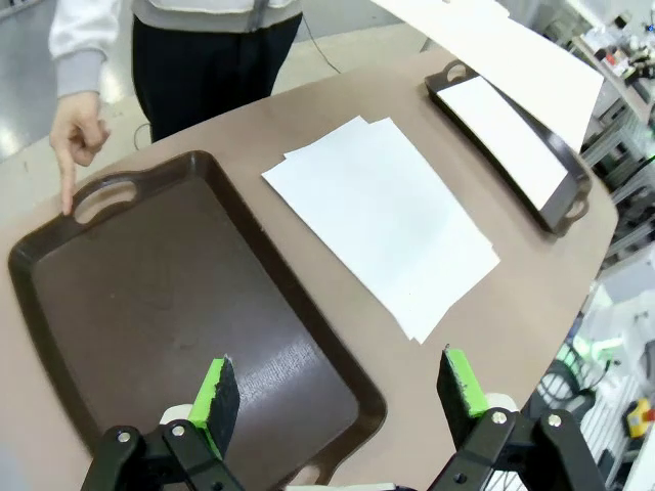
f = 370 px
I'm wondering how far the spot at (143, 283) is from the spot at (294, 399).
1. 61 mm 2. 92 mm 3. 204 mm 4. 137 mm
3

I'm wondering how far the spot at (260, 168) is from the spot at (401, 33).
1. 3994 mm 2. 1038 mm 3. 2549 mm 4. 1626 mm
3

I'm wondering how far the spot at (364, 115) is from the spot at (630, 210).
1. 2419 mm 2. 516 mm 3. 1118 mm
1

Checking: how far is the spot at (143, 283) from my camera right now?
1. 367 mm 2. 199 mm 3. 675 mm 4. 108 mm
1

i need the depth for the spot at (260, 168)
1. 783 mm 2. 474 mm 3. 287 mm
2

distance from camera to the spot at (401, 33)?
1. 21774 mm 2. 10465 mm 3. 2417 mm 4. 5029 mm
3

